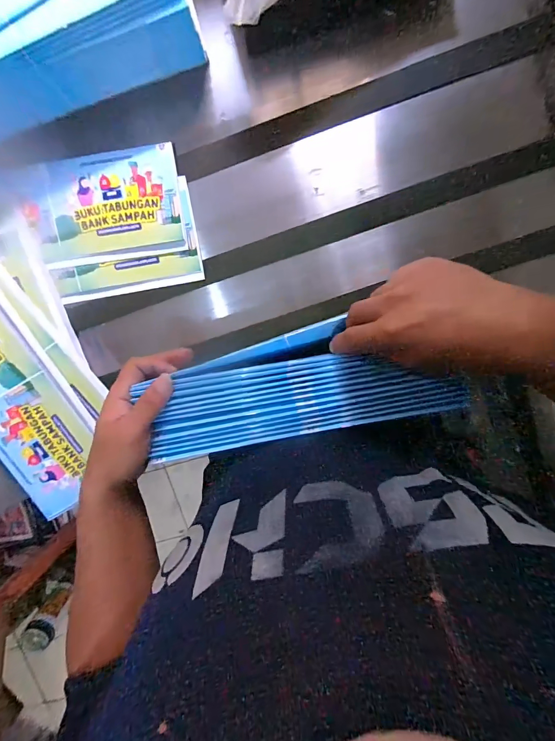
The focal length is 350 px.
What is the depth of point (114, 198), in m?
0.40
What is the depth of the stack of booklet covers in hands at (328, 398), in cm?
33.9
